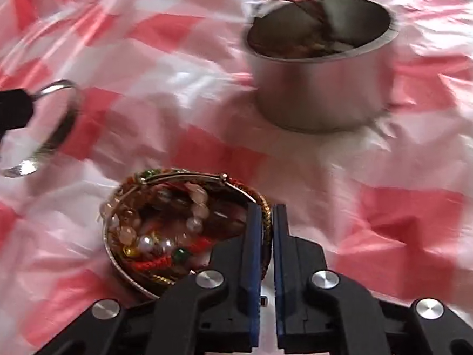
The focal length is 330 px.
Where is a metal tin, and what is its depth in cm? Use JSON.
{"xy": [333, 92], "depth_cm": 17.4}
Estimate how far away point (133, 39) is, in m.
0.25
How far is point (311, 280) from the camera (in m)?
0.08
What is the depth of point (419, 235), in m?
0.14
